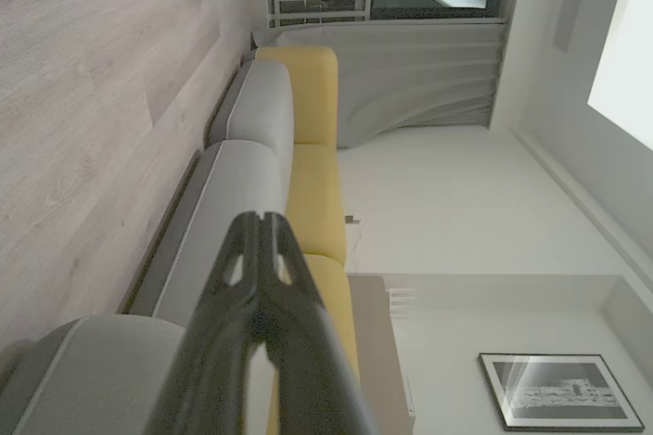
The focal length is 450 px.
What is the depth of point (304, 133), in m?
3.134
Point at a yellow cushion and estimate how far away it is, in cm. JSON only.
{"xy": [309, 61], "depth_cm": 296.5}
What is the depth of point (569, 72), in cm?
341.5
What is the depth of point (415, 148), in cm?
369.8
